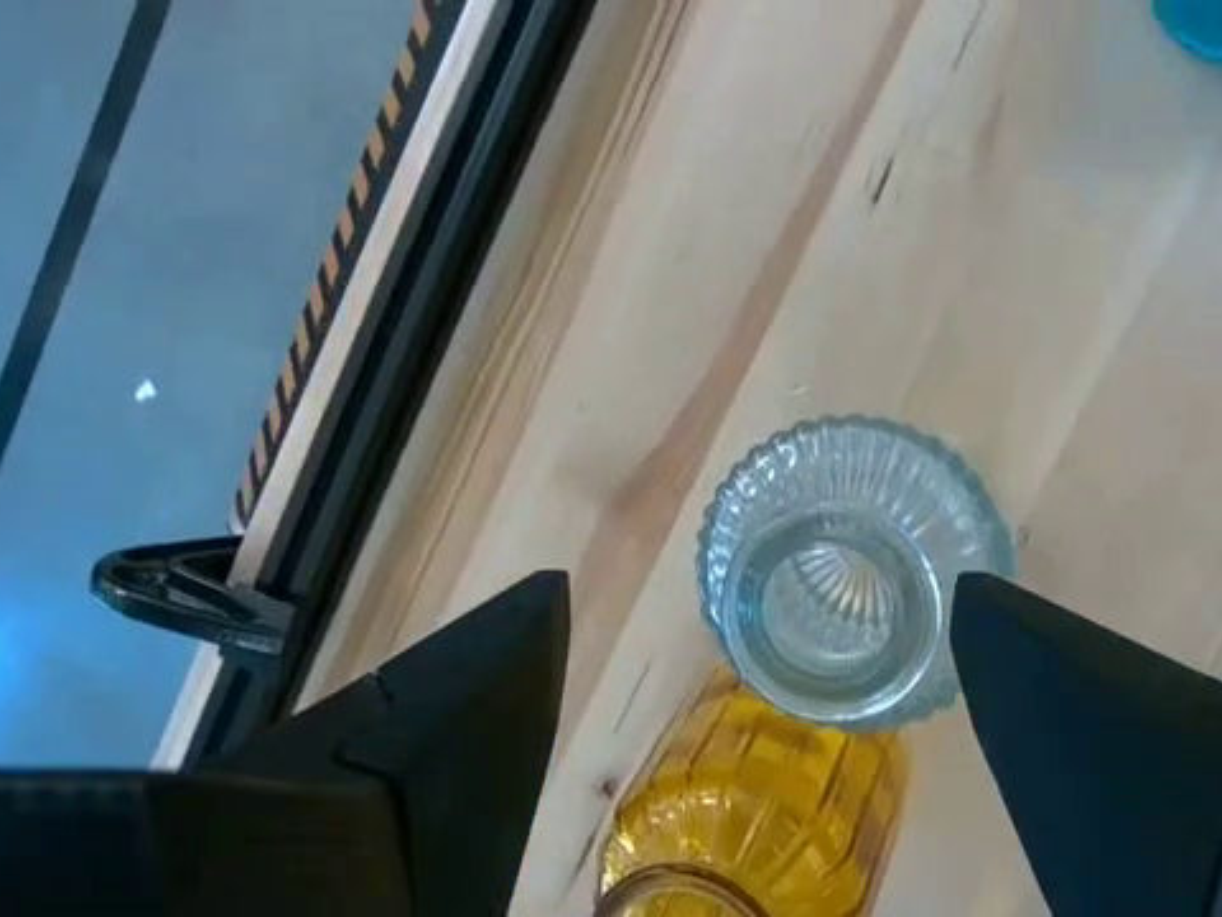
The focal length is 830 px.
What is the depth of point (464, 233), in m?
0.257
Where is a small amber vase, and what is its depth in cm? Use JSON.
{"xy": [757, 813], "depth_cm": 15.3}
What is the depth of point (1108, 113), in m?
0.220
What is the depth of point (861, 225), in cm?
23.7
